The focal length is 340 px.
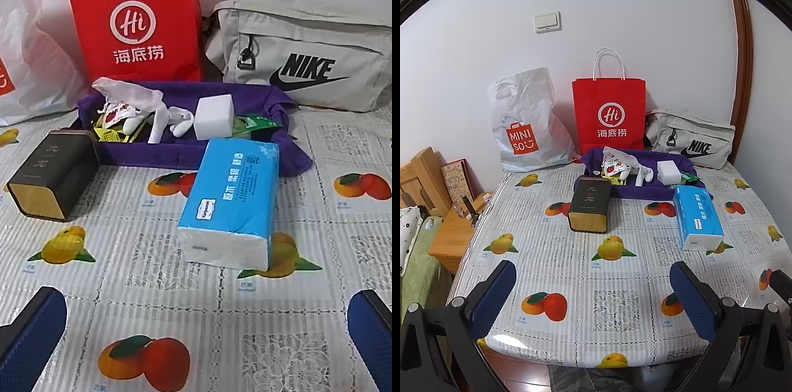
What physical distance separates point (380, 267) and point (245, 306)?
0.156 meters

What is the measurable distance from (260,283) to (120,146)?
274mm

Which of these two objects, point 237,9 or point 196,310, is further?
point 237,9

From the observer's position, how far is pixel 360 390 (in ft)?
0.773

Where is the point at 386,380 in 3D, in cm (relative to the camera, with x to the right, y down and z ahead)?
(5.4, 5.3, 7.6)

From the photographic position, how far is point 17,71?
21.05 inches

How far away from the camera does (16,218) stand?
1.432 feet

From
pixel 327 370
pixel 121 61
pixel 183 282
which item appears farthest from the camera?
pixel 121 61

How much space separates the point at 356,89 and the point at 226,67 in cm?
24.6

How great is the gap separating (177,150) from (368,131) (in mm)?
325

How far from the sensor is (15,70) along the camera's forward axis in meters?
0.531

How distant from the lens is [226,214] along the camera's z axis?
0.330m

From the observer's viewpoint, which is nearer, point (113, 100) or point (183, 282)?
point (183, 282)

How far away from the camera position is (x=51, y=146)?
443mm

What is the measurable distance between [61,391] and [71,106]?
0.541m

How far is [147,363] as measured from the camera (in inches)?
11.01

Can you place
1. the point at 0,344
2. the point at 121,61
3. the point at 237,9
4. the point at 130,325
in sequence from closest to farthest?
the point at 0,344 < the point at 130,325 < the point at 237,9 < the point at 121,61

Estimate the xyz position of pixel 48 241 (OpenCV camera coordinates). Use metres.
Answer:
(-0.186, 0.057, 0.400)

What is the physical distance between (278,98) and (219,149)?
20.7cm

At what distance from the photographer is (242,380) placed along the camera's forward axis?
26.0 centimetres

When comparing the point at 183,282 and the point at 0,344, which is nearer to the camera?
the point at 0,344

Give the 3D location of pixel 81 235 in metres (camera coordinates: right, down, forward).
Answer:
(-0.141, 0.048, 0.405)

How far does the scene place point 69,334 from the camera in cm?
30.3
